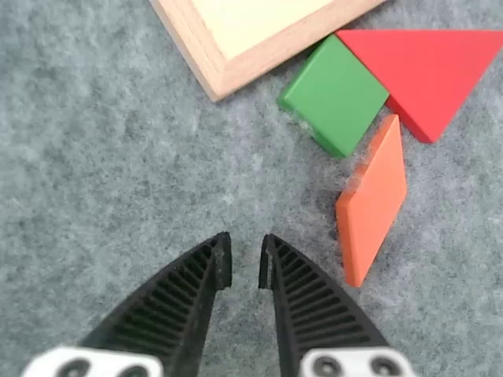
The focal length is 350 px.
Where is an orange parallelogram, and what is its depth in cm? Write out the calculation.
Location: (371, 200)
Edges: (346, 185), (397, 212)
Size in the image = sqrt((397 - 346)^2 + (212 - 185)^2) = 58 px
True size ≈ 2.5 cm
Distance from the camera = focal length * true size / size in the image = 350 * 2.5 / 58 = 15.1 cm
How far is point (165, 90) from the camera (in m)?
0.119
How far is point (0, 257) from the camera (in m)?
0.105
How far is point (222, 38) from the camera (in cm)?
12.3
